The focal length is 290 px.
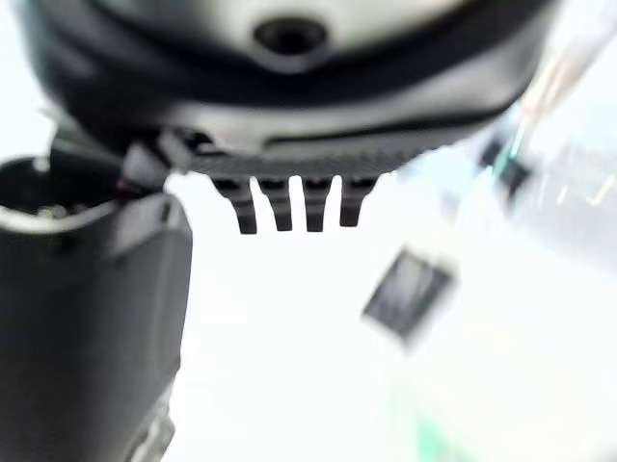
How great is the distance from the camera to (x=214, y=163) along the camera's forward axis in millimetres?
69

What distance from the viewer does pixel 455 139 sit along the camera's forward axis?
61mm

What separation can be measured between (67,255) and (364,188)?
94mm

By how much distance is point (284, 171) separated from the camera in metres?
0.077

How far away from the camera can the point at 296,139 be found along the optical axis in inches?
2.41

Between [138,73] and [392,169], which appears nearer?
[138,73]

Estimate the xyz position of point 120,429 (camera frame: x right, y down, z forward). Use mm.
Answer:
(-40, 41, 63)

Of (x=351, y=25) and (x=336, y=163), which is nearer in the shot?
(x=351, y=25)

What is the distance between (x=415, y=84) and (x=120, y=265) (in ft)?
0.207

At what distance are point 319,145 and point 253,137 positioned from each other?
0.047 feet

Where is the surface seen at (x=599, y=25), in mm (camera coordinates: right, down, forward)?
(184, -136, 177)

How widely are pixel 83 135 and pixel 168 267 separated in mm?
31

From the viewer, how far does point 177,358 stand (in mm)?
79

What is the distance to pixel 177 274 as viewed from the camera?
0.073 m

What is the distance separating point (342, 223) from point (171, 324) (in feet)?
0.293

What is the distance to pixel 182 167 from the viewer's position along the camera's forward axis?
6.8cm

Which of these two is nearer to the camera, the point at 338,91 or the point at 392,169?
the point at 338,91

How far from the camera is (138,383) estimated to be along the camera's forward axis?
0.214 feet

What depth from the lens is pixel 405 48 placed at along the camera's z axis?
47 millimetres

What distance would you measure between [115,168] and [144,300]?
2.8 centimetres

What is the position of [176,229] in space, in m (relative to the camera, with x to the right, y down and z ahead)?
(-0.031, -0.003, 0.070)
